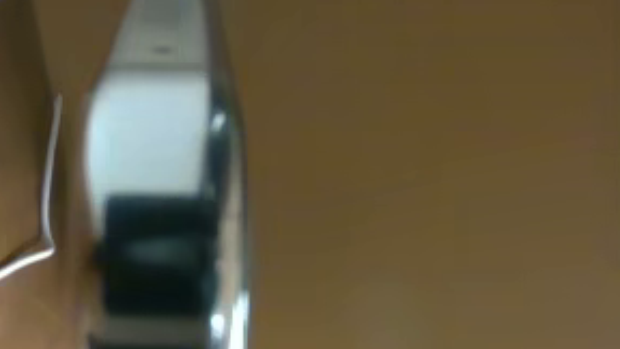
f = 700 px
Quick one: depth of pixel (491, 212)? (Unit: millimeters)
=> 883 mm.
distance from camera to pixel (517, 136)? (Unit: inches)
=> 34.2 in.
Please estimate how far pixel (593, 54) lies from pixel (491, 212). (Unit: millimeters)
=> 202 mm.
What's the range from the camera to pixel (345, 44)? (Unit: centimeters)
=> 84.6 cm.
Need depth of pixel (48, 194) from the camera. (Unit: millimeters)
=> 777 mm.
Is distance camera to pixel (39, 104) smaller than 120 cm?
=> Yes.
